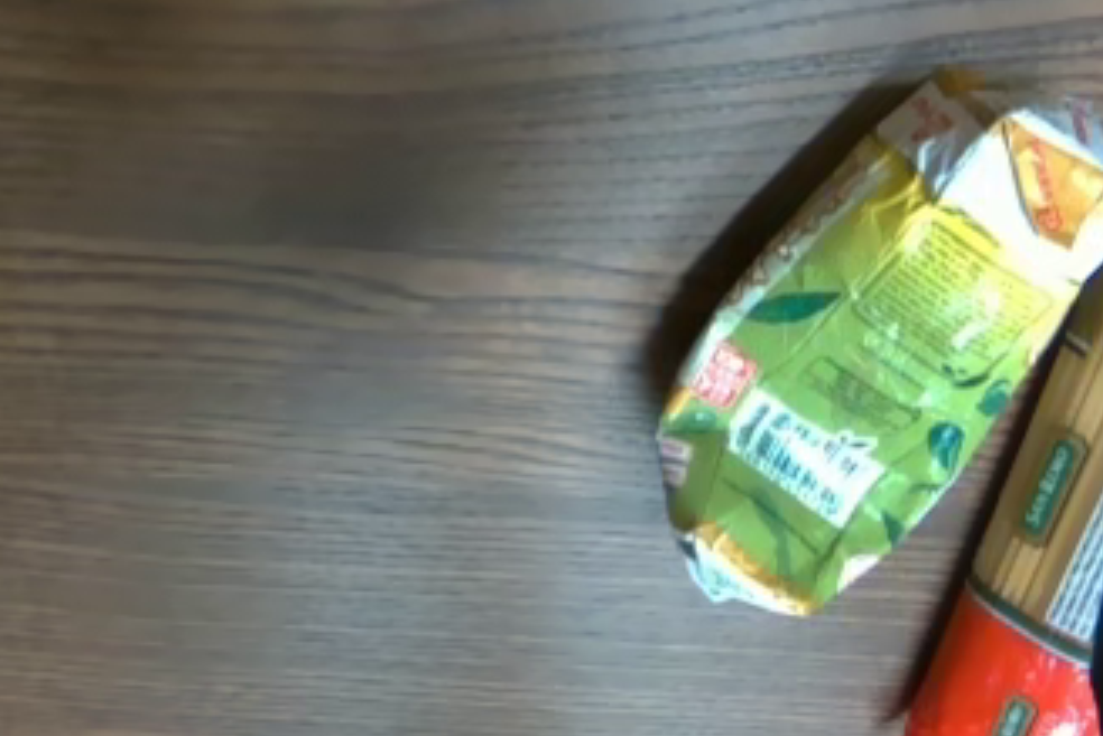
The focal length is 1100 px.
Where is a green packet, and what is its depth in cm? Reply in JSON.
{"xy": [886, 324], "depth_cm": 24.4}
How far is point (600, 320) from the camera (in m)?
0.29
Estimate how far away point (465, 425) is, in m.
0.30
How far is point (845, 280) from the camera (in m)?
0.25
